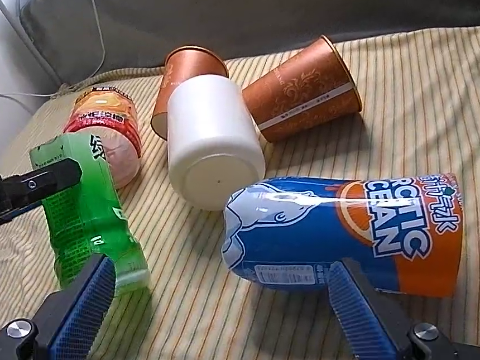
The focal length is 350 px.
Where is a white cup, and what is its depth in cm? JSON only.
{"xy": [215, 157], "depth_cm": 22.5}
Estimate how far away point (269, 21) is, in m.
0.426
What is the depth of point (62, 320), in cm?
7.8
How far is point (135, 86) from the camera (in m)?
0.486
